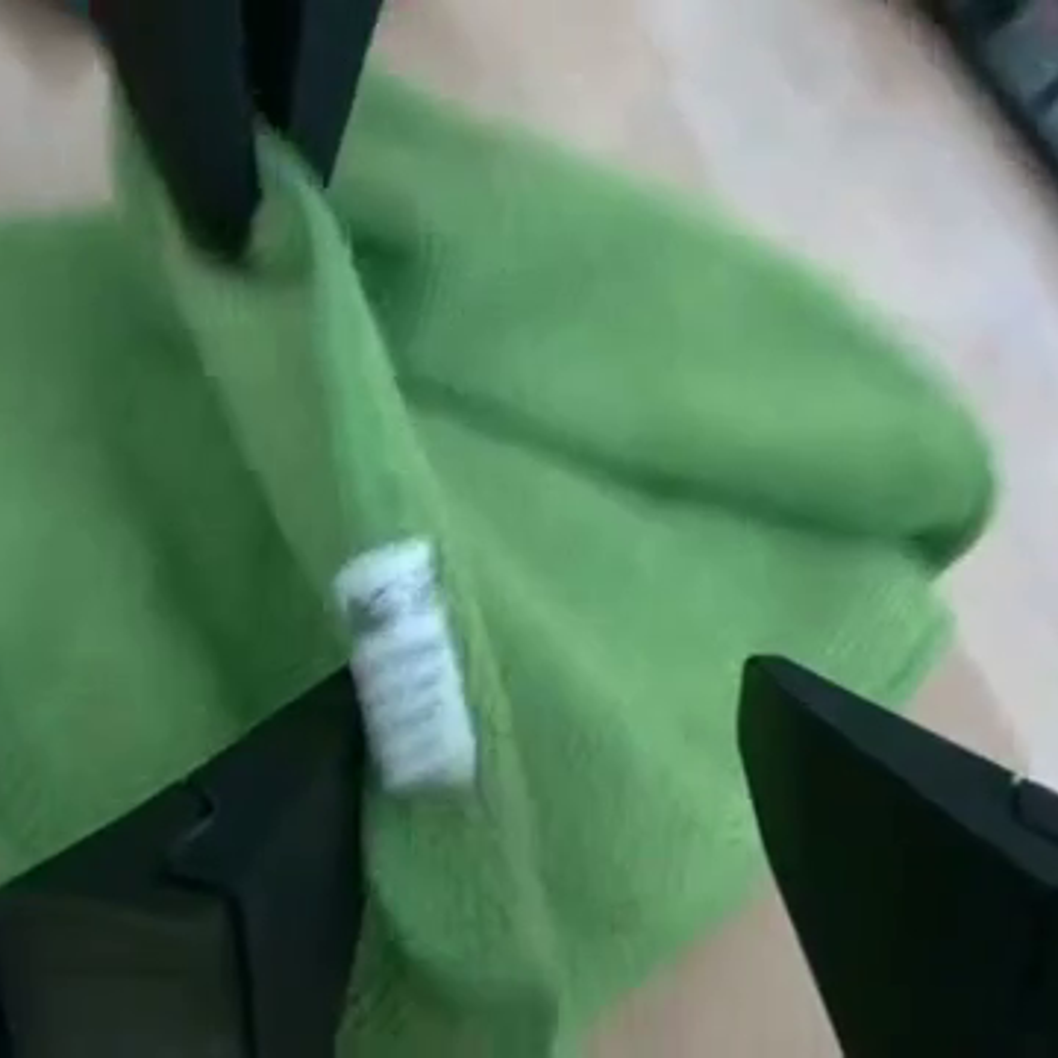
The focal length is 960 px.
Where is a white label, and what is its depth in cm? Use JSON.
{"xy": [398, 668], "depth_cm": 8.9}
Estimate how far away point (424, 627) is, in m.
0.090
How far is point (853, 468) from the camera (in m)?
0.200
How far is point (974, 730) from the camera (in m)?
0.225
